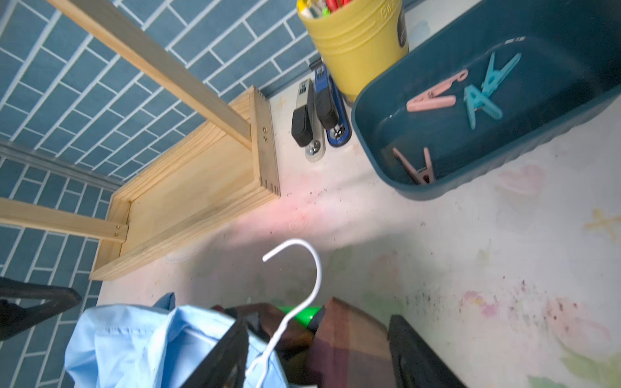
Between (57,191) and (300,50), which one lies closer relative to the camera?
(300,50)

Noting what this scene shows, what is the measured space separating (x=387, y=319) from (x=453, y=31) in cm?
33.4

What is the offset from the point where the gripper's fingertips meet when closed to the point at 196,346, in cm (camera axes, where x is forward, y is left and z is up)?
(10.9, 11.0, -7.6)

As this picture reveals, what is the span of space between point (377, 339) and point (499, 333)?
0.15 metres

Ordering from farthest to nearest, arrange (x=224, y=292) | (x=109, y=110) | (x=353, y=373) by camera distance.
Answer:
(x=109, y=110)
(x=224, y=292)
(x=353, y=373)

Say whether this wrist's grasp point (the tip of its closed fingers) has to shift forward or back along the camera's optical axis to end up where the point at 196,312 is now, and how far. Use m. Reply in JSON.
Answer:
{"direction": "forward", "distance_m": 0.100}

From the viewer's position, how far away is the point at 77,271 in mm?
633

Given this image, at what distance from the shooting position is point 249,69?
485 mm

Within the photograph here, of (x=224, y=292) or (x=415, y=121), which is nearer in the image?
(x=415, y=121)

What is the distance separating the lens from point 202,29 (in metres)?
0.41

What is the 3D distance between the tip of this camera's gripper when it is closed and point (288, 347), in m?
0.11

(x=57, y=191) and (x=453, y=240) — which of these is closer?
(x=453, y=240)

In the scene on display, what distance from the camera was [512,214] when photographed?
0.23m

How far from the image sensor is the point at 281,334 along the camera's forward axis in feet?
0.58

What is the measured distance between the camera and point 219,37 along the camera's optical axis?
0.43m

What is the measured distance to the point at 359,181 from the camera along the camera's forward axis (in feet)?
1.08

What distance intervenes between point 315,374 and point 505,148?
0.24m

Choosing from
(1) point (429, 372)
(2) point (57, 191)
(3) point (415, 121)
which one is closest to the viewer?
(1) point (429, 372)

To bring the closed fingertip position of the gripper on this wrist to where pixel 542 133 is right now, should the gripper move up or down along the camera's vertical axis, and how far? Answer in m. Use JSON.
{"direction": "up", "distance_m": 0.106}

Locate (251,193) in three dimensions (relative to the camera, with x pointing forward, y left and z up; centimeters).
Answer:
(37.1, 10.5, 1.2)

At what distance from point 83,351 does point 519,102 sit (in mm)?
582

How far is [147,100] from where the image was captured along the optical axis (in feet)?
1.71

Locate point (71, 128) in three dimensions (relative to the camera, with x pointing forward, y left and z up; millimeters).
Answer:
(559, 621, 174)

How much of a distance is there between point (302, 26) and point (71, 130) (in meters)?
0.64

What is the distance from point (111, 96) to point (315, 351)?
0.66 meters

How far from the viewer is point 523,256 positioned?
21.5 cm

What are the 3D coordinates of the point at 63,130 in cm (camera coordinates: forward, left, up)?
(56.4, 64.6, 17.1)
